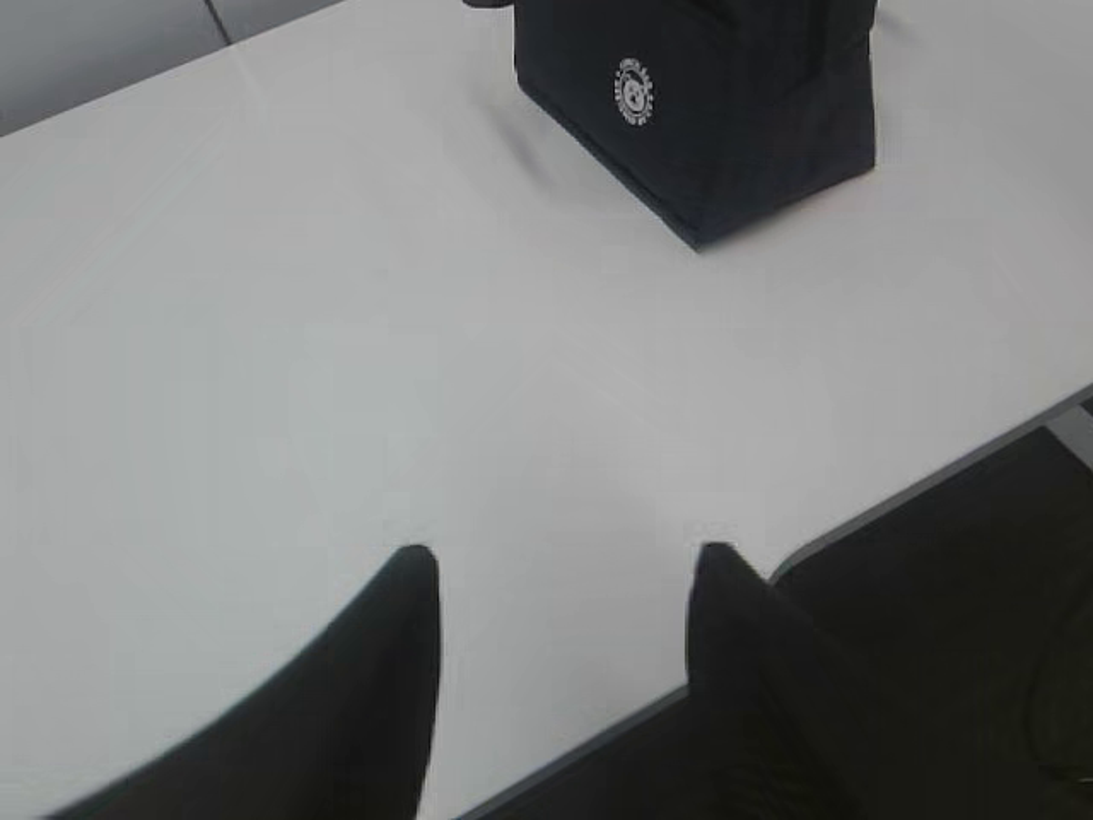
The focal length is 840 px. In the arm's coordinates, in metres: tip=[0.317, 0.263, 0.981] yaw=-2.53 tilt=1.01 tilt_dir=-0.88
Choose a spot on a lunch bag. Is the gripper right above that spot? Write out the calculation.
Lunch bag: pixel (718, 105)
Spot straight below the gripper: below the image
Error right in the image ≈ 0.058 m
Error up in the image ≈ 0.302 m
Image right, in the arm's axes = (cos(yaw), sin(yaw)) = (cos(-2.53), sin(-2.53)) = (-0.819, -0.574)
Image up, in the arm's axes = (-sin(yaw), cos(yaw)) = (0.574, -0.819)
Move = error right × image right + error up × image up = 0.058 × (-0.819, -0.574) + 0.302 × (0.574, -0.819) = (0.126, -0.281) m
Target = tip + move = (0.317, 0.263) + (0.126, -0.281) = (0.443, -0.018) m
Length of the move = √(0.126² + (-0.281)²) = 0.308 m
Lined up (within 0.02 m)? 0.308 ≥ 0.02, so no
